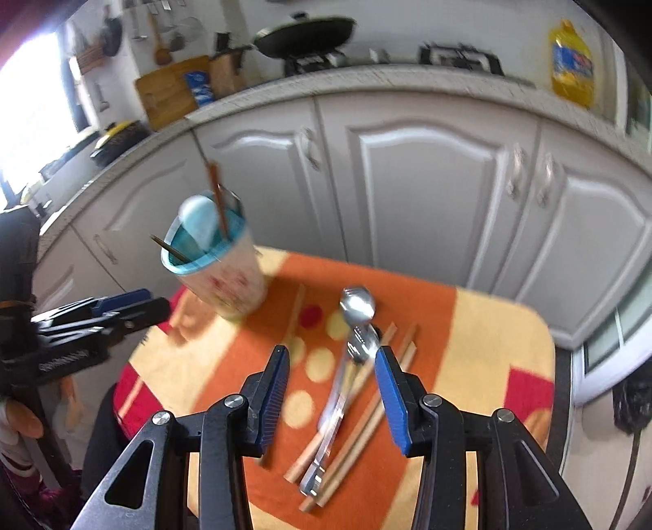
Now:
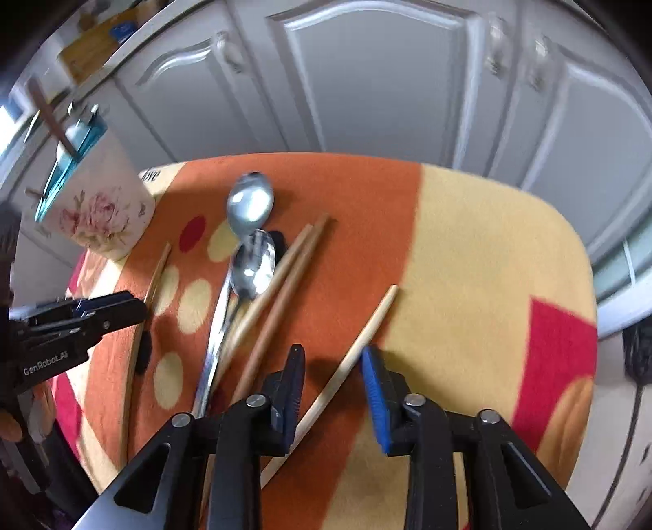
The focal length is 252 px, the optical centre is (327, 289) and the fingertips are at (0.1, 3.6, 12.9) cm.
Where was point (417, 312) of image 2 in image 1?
[449, 380]
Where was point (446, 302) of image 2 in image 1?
[464, 372]
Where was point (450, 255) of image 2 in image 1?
[468, 346]
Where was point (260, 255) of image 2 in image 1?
[370, 340]
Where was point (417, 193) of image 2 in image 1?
[453, 307]
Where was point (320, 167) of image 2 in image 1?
[399, 286]
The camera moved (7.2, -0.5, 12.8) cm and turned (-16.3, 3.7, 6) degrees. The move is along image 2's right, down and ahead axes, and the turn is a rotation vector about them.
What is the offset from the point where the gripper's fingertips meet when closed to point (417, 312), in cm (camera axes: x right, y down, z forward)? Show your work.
Same point in image 1: (449, 380)
Lens distortion: too large to triangulate
Depth by eye ≈ 13.0 cm
Right of the camera ≈ 4.9 cm
Down from the camera ≈ 1.2 cm
Offset = (right, down, depth) − fingertips = (4.9, 1.2, 13.0) − (0.1, 3.6, 12.9) = (4.8, -2.4, 0.1) cm
Between the fingers? no
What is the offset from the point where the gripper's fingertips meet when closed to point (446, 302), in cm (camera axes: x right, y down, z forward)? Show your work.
Same point in image 1: (464, 372)
Lens distortion: too large to triangulate
Depth by eye ≈ 12.9 cm
Right of the camera ≈ 6.6 cm
Down from the camera ≈ 0.7 cm
Offset = (right, down, depth) − fingertips = (6.6, 0.7, 12.9) − (0.1, 3.6, 12.9) = (6.5, -2.9, 0.0) cm
Between the fingers? no
